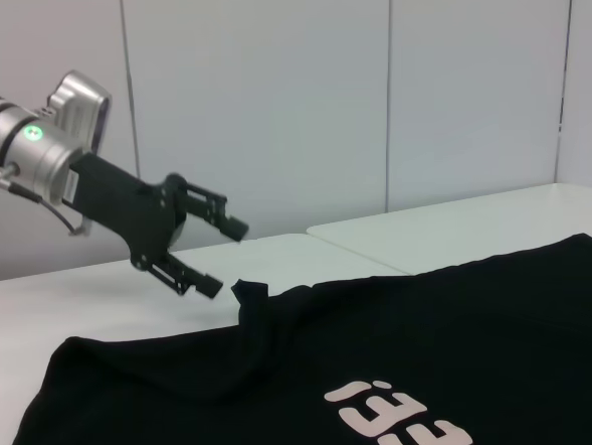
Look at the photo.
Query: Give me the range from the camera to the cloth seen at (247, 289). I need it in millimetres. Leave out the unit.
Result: 565
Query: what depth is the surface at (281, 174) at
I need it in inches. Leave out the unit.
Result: 37.0
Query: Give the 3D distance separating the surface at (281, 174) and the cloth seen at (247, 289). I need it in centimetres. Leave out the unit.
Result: 39.9
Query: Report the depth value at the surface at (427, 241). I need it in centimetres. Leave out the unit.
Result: 83.2
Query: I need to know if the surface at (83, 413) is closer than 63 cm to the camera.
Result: Yes.
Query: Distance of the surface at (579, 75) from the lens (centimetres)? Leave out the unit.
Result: 114.6
